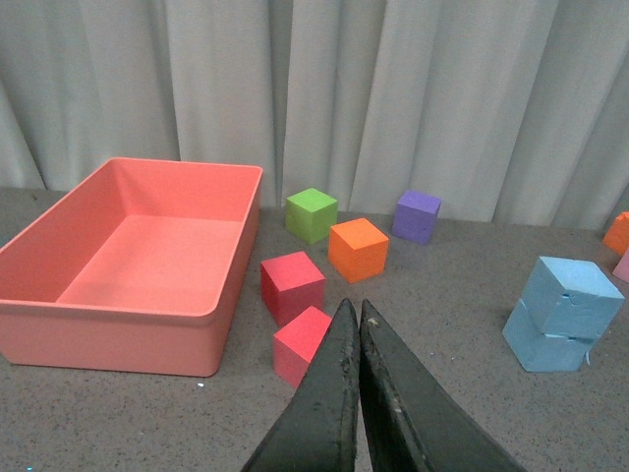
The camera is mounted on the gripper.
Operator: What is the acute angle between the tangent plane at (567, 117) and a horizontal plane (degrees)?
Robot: 89 deg
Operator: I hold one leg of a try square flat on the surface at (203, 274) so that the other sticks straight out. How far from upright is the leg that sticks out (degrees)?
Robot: 0 deg
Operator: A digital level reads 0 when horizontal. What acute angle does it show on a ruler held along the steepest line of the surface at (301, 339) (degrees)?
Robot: 1 deg
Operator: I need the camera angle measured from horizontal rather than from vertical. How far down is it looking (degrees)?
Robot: 32 deg
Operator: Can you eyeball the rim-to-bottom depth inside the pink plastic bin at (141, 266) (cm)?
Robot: 10.0 cm
